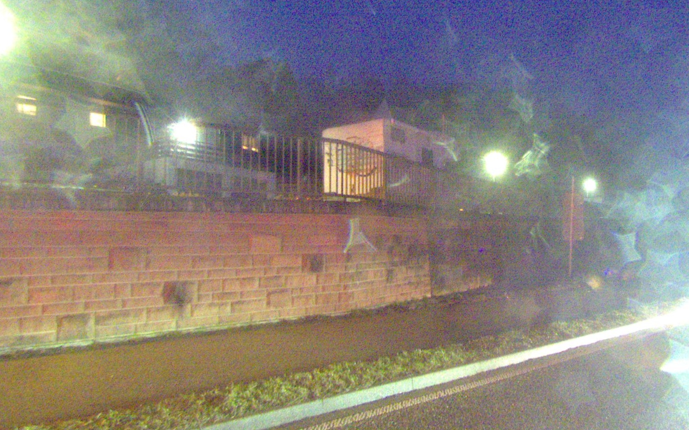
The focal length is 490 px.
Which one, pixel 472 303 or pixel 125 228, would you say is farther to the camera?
pixel 472 303

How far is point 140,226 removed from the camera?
20.8ft

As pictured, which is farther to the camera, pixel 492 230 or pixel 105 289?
pixel 492 230

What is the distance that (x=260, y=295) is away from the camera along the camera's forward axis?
7.17 metres

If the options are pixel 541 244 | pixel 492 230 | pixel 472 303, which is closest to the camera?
pixel 472 303

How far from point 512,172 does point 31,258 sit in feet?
192

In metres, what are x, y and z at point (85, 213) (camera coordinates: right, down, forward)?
(-3.00, -0.02, 6.02)

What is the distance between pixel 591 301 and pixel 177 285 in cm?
758

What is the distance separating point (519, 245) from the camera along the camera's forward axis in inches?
622

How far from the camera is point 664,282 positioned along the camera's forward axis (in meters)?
12.7

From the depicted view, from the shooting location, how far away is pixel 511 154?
63483 millimetres

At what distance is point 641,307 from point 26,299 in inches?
363

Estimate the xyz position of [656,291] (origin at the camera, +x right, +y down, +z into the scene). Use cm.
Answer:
(723, 171, 1075)

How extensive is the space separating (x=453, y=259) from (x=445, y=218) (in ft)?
3.17

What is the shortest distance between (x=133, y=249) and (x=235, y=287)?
140 centimetres

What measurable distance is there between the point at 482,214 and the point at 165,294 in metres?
9.08

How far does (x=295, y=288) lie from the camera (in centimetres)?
747

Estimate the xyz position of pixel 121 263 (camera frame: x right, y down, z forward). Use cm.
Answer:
(-267, 57, 618)

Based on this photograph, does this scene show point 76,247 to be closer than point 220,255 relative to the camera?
Yes

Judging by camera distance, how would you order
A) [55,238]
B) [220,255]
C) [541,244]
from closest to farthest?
[55,238], [220,255], [541,244]

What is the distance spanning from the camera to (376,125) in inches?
542

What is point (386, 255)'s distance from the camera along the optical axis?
9.05m

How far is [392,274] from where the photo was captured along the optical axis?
29.8ft
